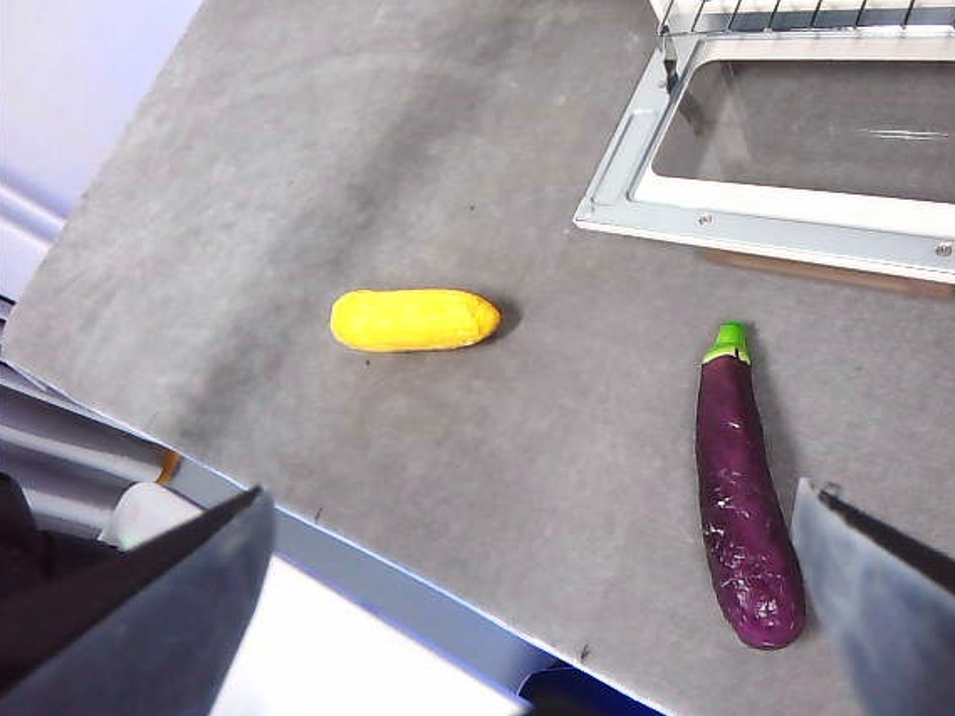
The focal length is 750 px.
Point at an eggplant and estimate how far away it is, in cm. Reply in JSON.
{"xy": [757, 582], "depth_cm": 33.8}
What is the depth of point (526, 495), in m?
0.452
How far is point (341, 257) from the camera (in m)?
0.610
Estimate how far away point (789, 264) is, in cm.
43.4
